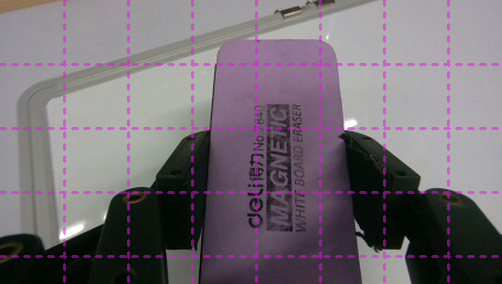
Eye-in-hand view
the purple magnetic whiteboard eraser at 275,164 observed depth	84 mm
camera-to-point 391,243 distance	70 mm
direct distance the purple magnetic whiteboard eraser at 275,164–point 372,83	145 mm
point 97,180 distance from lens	156 mm
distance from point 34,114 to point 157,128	86 mm
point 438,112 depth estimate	181 mm
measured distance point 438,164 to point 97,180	214 mm
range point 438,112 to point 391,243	153 mm
